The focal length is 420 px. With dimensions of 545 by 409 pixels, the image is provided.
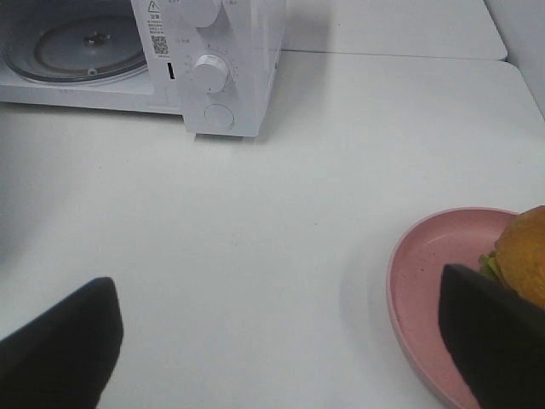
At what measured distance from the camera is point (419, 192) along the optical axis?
47.7cm

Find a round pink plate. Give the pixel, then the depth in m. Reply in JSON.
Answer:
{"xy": [421, 282], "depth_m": 0.391}

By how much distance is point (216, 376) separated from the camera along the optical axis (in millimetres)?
343

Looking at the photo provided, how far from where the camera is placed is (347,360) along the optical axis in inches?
13.77

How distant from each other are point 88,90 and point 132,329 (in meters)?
0.33

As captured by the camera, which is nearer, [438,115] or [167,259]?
[167,259]

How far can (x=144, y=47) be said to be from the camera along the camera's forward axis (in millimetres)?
472

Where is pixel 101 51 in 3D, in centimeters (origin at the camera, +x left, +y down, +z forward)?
(23.7, -19.1, 59.5)

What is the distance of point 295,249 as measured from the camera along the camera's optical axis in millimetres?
426

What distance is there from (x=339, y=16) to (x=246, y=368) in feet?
2.10

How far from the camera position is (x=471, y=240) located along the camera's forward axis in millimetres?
421

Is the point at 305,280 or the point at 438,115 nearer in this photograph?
the point at 305,280

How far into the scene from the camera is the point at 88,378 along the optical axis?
103 millimetres

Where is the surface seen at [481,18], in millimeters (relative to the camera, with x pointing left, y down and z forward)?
(-367, -301, 757)

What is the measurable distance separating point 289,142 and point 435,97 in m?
0.23

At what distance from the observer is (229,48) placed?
1.433 feet

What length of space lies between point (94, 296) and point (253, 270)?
30.9cm

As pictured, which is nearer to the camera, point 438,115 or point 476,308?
point 476,308
